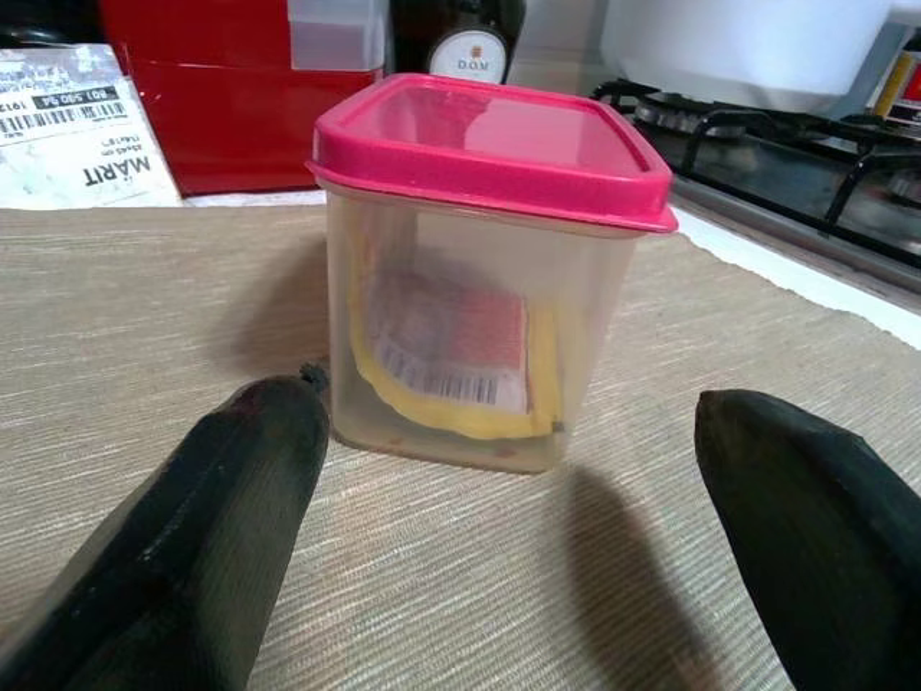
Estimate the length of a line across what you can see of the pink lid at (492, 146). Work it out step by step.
Actual span ≈ 6.0 cm
Opposite edges: (317, 122), (669, 171)
Apparent span = √((669 - 317)² + (171 - 122)²) = 355 px
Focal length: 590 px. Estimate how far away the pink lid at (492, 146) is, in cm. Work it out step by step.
Depth = focal length · actual span / apparent span = 590 · 6.0 / 355 = 10.0 cm
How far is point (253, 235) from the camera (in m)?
0.220
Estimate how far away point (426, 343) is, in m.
0.111
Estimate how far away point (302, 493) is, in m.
0.089
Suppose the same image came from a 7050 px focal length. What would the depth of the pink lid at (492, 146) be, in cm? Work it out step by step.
Depth = focal length · actual span / apparent span = 7050 · 6.0 / 355 = 119.2 cm
